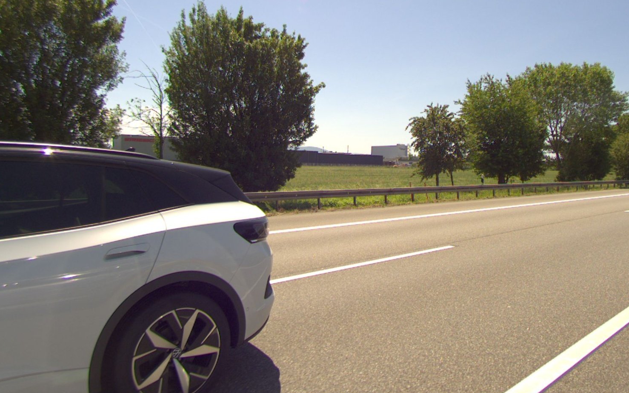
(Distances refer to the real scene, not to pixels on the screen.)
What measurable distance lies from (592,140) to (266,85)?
43429 millimetres

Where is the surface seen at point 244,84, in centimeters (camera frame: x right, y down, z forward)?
(-316, -487, 1888)

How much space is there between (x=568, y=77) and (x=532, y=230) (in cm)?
4329

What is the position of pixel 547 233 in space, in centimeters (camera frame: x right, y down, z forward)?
(548, 83, 983)

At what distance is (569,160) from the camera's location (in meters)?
45.6

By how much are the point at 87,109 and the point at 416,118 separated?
24.5 meters

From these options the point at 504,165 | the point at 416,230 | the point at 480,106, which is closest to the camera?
the point at 416,230

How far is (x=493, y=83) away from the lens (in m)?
36.4

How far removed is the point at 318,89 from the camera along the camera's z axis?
2152 cm

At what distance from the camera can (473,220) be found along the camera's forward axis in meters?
12.3

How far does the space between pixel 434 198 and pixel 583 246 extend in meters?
13.8

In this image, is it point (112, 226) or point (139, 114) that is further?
point (139, 114)

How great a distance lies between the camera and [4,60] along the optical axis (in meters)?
13.9

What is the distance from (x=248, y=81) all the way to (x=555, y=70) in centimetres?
3877

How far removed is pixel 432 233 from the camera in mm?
10020

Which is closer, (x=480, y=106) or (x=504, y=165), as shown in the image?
(x=504, y=165)

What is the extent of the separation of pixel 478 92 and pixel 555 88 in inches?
577

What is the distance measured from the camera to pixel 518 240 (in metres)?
8.84

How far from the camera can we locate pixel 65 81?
1436 centimetres

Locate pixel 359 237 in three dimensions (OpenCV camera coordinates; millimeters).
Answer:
(995, 863, 9280)

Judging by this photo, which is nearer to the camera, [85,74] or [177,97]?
[85,74]

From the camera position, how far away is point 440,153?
3345 centimetres

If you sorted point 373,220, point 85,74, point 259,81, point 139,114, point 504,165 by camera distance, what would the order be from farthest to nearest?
point 504,165 > point 259,81 > point 139,114 > point 85,74 > point 373,220
